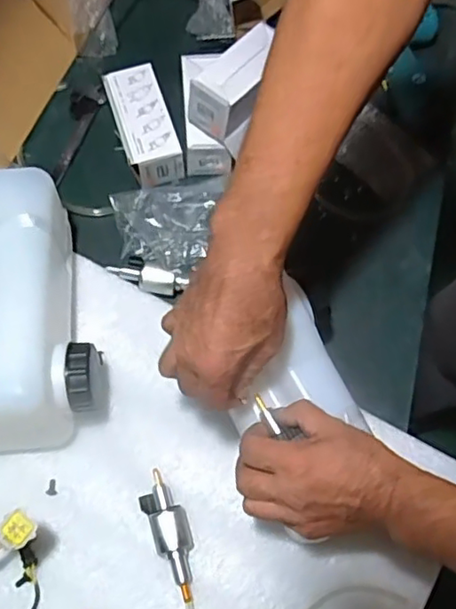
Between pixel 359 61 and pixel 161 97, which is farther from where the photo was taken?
pixel 161 97

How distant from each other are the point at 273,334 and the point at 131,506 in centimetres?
26.6

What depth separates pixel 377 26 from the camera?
14.47 inches

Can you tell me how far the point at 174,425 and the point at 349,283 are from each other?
26.0cm

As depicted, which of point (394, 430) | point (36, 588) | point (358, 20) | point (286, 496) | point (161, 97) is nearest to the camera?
point (358, 20)

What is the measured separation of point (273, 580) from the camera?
0.574m

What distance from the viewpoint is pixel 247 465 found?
490mm

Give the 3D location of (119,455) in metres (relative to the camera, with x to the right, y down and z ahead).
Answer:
(-0.112, 0.156, 0.612)

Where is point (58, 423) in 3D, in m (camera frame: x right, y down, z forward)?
(-0.161, 0.113, 0.566)

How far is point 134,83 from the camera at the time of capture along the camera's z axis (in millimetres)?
734

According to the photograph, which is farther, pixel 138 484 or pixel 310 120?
pixel 138 484

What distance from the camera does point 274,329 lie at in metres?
0.454

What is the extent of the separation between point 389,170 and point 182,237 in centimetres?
26.5

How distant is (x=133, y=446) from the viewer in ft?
2.017

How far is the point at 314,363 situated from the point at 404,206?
0.968 feet

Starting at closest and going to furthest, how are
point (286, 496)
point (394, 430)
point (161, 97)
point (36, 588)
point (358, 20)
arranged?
1. point (358, 20)
2. point (286, 496)
3. point (36, 588)
4. point (394, 430)
5. point (161, 97)

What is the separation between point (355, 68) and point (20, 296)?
35.1 cm

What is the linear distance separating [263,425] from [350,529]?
112mm

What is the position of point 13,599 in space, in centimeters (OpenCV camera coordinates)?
(-20.4, 28.1, 55.7)

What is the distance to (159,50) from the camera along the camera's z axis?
0.799m

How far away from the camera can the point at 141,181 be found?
721 mm

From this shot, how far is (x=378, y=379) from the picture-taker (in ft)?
2.152
